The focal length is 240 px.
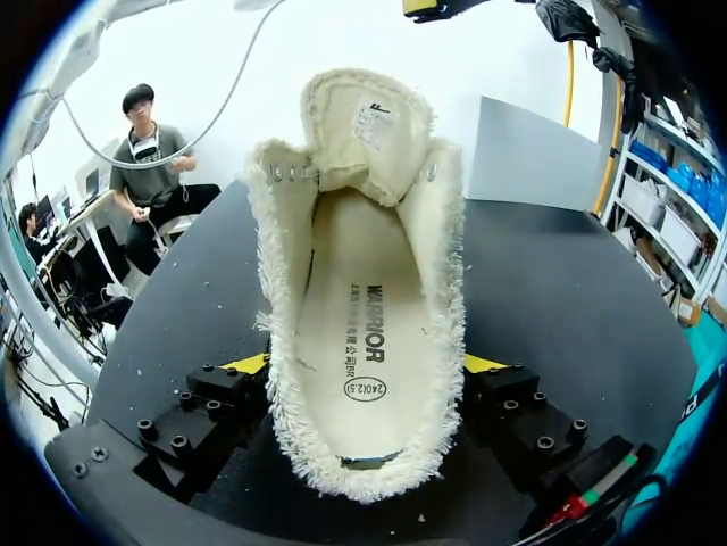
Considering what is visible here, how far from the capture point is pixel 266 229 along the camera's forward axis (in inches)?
3.52

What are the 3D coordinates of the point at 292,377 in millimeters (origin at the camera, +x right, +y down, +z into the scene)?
(-26, 38, 76)

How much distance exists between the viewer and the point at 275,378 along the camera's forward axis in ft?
0.242

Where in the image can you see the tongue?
(366, 130)

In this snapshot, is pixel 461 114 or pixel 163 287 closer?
pixel 163 287

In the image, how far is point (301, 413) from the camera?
7.0 cm

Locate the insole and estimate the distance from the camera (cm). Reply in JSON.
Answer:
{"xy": [364, 330], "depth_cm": 11.7}

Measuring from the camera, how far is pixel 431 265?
9.3 centimetres

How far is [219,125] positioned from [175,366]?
160.5cm

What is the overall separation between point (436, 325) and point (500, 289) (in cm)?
11.3

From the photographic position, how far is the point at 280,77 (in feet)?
3.195

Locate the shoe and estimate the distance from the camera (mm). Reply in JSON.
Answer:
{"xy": [285, 286], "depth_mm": 89}

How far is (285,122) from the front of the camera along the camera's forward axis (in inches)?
46.28

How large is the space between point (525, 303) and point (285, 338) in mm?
167

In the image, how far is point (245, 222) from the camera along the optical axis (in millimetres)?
246

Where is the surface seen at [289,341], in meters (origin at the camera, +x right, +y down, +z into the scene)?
(-0.028, 0.026, 0.082)

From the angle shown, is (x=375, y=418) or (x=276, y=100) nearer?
(x=375, y=418)

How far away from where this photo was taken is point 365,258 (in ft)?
0.482

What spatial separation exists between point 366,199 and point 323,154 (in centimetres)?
4.4

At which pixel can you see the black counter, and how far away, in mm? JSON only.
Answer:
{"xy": [568, 296], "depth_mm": 154}

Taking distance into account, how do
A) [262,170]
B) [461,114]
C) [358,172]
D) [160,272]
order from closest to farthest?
[262,170] → [358,172] → [160,272] → [461,114]
